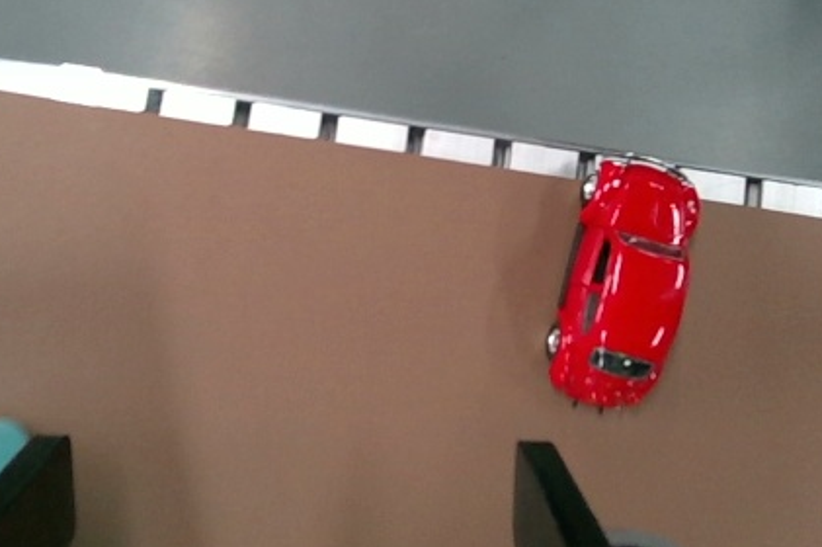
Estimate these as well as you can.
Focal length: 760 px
**The little red toy car at 625,286, relative to the gripper: left side or right side?**
To reach the little red toy car at 625,286, the hand has to go right.

**Ignoring left-right and up-down, how far ahead of the fingers along the approach axis is the little red toy car at 625,286? In cm, please.**
The along-axis distance from the fingertips to the little red toy car at 625,286 works out to 14.0 centimeters.

